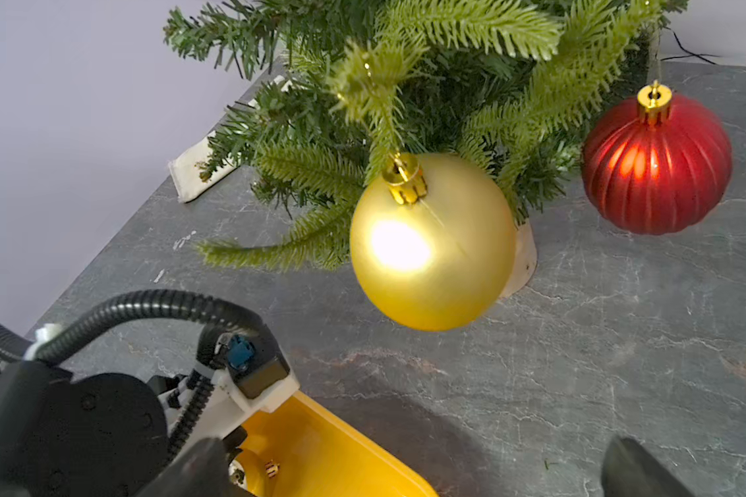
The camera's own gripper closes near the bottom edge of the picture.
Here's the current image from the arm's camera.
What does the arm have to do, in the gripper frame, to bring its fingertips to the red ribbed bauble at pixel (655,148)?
Right: 9.1 cm, up: 3.4 cm and forward: 9.9 cm.

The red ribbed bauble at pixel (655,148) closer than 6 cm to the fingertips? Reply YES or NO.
NO.

